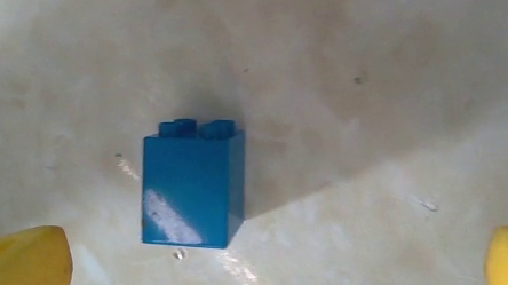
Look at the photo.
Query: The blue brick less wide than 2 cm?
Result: No
